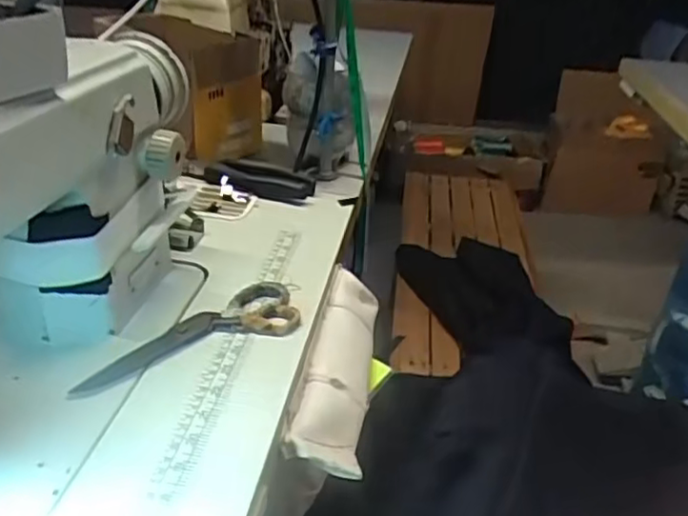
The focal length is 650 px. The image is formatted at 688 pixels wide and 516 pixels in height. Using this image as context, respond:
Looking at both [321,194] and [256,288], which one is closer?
[256,288]

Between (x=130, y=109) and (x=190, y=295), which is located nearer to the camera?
(x=130, y=109)

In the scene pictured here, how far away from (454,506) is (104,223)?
1.263ft

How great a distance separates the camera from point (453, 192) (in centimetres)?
163.2

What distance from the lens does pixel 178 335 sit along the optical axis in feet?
1.72

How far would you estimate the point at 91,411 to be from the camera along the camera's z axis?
45.5cm

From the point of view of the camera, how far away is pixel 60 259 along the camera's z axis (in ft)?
1.55

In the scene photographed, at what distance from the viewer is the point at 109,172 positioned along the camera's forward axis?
1.585ft

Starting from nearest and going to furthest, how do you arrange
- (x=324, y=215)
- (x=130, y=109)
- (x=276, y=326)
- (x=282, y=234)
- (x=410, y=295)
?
(x=130, y=109) < (x=276, y=326) < (x=282, y=234) < (x=324, y=215) < (x=410, y=295)

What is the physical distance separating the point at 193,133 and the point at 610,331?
1425 mm

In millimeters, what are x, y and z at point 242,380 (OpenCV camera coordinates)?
(-78, 94, 497)

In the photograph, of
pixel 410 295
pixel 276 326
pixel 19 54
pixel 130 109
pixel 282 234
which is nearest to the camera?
pixel 19 54

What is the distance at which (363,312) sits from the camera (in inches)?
25.30

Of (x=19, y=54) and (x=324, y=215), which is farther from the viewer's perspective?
(x=324, y=215)

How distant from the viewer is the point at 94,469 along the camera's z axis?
417mm

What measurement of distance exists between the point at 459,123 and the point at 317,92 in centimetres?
191.2

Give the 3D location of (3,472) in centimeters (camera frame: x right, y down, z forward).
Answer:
(-21.1, 13.3, 40.0)

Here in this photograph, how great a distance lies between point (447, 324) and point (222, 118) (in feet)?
1.75

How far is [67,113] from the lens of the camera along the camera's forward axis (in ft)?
1.38

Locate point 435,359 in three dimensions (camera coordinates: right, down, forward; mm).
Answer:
(153, 169, 1075)

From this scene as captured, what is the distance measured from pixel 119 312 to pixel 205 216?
219 mm

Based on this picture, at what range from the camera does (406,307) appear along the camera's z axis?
1.18 meters

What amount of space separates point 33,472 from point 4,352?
0.14 meters
